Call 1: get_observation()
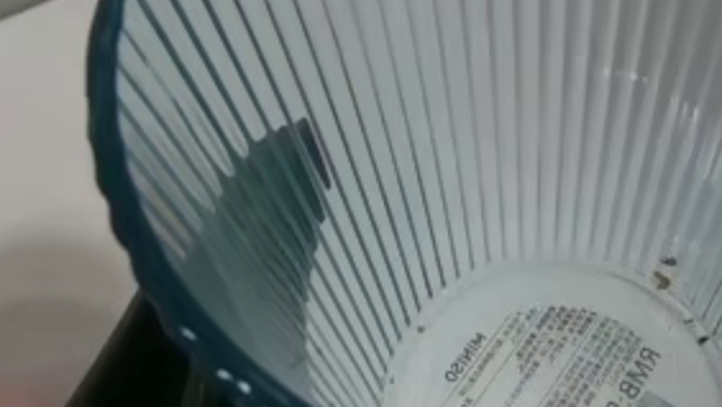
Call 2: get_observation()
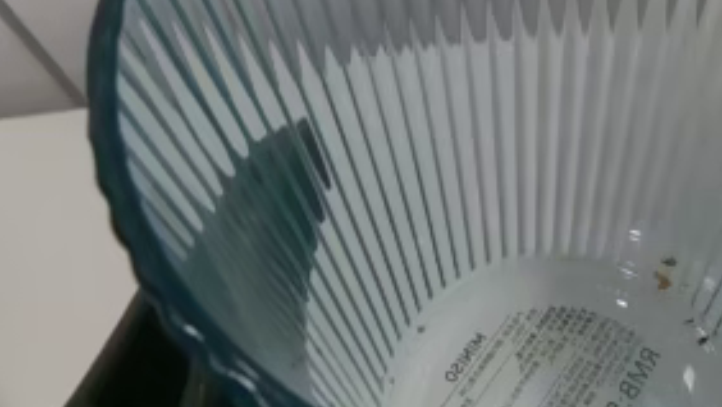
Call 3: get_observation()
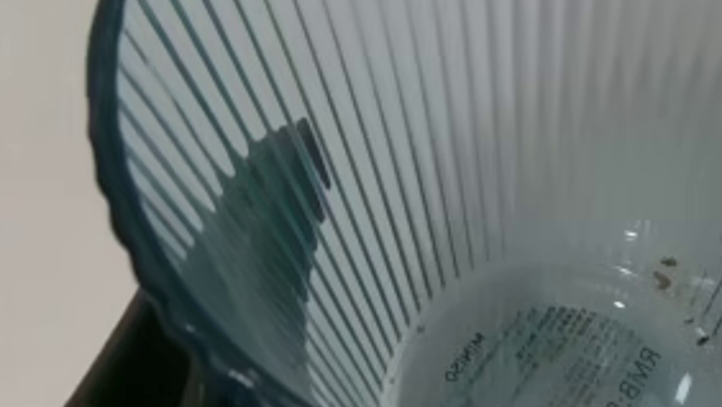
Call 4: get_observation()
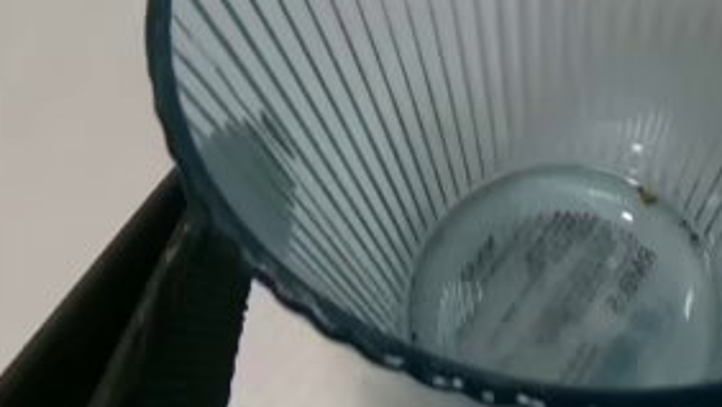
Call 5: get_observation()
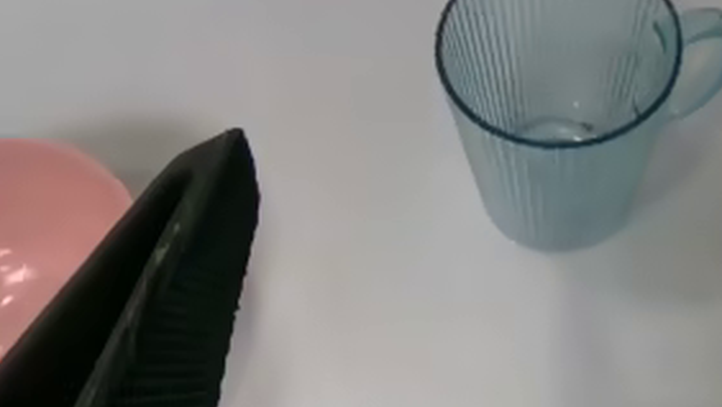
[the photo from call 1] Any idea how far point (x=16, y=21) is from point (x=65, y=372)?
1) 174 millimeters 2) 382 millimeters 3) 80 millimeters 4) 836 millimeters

1) 174 millimeters

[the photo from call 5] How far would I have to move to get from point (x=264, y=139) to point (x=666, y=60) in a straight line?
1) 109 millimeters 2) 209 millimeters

2) 209 millimeters

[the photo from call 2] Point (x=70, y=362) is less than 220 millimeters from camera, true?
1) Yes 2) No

2) No

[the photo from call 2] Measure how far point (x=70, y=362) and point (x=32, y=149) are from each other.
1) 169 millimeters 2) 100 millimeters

2) 100 millimeters

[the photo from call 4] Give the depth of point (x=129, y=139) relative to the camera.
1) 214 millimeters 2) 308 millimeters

1) 214 millimeters

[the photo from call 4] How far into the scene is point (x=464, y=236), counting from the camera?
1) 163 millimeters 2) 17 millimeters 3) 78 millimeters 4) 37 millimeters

1) 163 millimeters

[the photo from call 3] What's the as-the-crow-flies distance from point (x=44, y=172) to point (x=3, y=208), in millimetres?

12 millimeters

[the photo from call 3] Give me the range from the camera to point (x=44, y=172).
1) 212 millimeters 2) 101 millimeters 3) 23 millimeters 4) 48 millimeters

1) 212 millimeters

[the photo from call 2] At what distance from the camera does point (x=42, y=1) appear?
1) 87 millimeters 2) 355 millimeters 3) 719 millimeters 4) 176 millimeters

2) 355 millimeters

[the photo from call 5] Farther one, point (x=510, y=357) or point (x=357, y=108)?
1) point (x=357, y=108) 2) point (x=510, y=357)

1) point (x=357, y=108)

